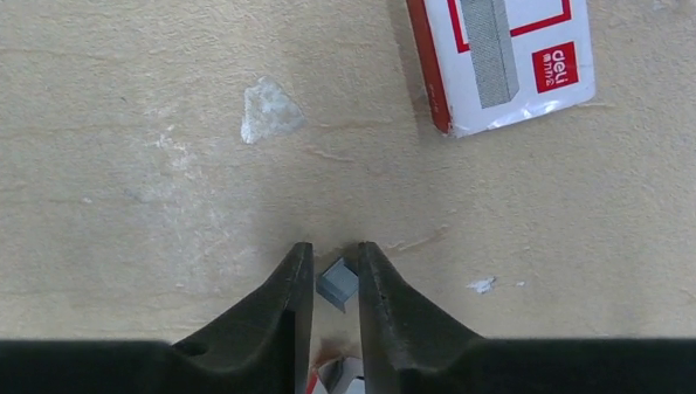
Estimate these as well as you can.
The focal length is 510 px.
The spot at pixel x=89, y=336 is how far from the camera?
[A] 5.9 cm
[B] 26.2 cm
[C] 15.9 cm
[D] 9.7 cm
[C]
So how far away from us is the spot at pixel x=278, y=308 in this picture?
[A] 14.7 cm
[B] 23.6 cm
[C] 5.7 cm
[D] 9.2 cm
[D]
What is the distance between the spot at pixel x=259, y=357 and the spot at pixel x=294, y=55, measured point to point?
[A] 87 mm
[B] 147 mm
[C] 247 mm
[A]
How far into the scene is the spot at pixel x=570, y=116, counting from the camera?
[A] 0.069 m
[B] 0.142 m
[B]
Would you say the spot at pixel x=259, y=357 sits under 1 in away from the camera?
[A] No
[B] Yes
[A]
